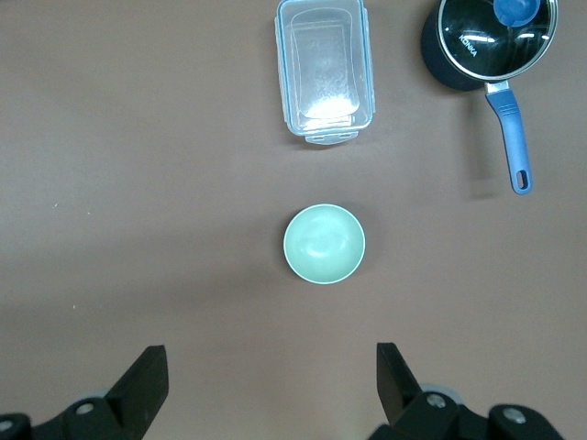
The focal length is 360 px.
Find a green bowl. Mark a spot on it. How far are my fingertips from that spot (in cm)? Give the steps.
Where the fingertips would meet: pixel (272, 350), depth ≈ 16.4 cm
Green bowl: pixel (325, 236), depth ≈ 62.2 cm
Forward = object depth - fingertip depth = 62.2 - 16.4 = 45.8 cm
Right of the fingertips ≈ 6.2 cm
Down from the fingertips ≈ -3.4 cm
Total distance = sqrt(forward^2 + right^2 + down^2) = sqrt(45.8^2 + 6.2^2 + (-3.4)^2) = 46.3 cm
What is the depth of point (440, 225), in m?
0.63
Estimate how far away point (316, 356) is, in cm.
65.5
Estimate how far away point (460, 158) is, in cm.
61.1
